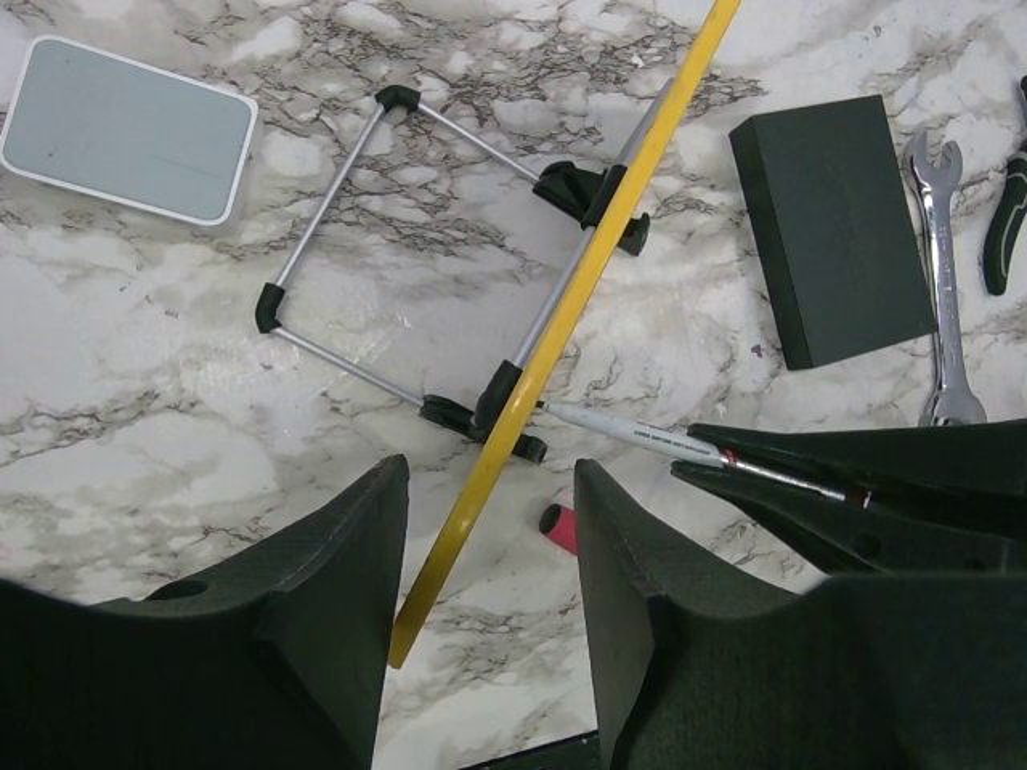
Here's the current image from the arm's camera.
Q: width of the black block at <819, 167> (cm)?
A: roughly 10.1 cm
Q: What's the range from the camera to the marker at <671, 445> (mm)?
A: roughly 253 mm
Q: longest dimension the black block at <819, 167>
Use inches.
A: roughly 6.1 in
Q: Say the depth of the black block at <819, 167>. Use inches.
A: roughly 15.1 in
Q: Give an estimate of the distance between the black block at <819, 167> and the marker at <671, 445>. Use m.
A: roughly 0.242 m
